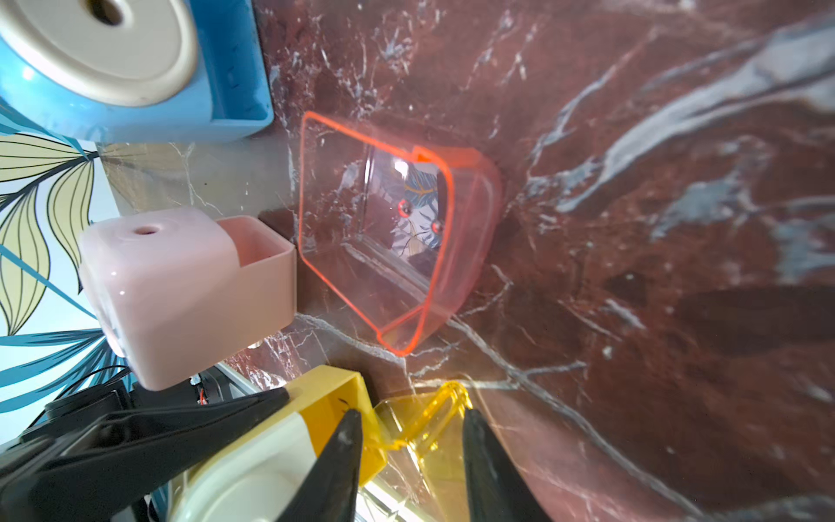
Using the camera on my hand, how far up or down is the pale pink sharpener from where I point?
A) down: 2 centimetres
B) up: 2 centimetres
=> B
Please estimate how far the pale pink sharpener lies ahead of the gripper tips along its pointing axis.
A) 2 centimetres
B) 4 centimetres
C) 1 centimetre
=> B
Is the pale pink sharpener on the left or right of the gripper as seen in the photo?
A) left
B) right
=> A
